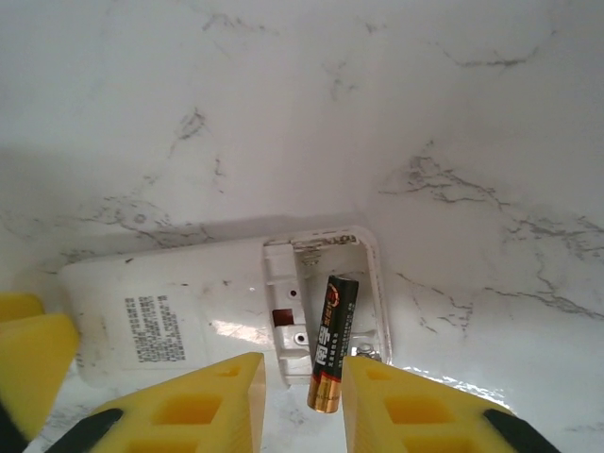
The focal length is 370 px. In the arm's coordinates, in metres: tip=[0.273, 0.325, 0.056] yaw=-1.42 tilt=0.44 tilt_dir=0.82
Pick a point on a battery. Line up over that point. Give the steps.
Battery: at (330, 350)
Spot straight below the gripper: (328, 334)
Offset right in the image ≈ 0.000 m
Offset up in the image ≈ -0.005 m
Image right, in the arm's axes = (cos(yaw), sin(yaw)) = (cos(-1.42), sin(-1.42)) = (0.150, -0.989)
Image up, in the arm's axes = (-sin(yaw), cos(yaw)) = (0.989, 0.150)
Move = offset right · image right + offset up · image up = 0.000 · (0.150, -0.989) + (-0.005) · (0.989, 0.150) = (-0.005, -0.001) m
Target = tip + move = (0.273, 0.325) + (-0.005, -0.001) = (0.268, 0.324) m
Distance to move = √((-0.005)² + (-0.001)²) = 0.005 m
Already lined up (within 0.02 m)? 0.005 < 0.02, so yes
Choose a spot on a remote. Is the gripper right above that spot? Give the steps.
Remote: at (180, 316)
Spot straight below the gripper: (328, 334)
Offset right in the image ≈ -0.053 m
Offset up in the image ≈ 0.001 m
Image right, in the arm's axes = (cos(yaw), sin(yaw)) = (cos(-1.42), sin(-1.42)) = (0.150, -0.989)
Image up, in the arm's axes = (-sin(yaw), cos(yaw)) = (0.989, 0.150)
Move = offset right · image right + offset up · image up = -0.053 · (0.150, -0.989) + 0.001 · (0.989, 0.150) = (-0.007, 0.053) m
Target = tip + move = (0.273, 0.325) + (-0.007, 0.053) = (0.266, 0.378) m
Distance to move = √((-0.007)² + 0.053²) = 0.053 m
Lined up (within 0.02 m)? 0.053 ≥ 0.02, so no
